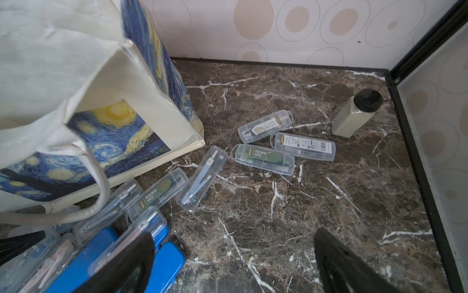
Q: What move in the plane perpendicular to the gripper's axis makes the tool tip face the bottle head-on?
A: Right by 9.1 in / up by 0.6 in.
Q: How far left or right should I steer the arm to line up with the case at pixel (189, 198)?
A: Left by 3.6 in.
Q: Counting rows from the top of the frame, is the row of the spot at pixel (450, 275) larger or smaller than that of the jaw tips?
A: Larger.
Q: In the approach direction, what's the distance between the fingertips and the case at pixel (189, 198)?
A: Roughly 7.5 in.
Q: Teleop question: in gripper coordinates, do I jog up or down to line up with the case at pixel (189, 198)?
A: Down.
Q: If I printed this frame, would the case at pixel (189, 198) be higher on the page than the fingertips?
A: Yes.
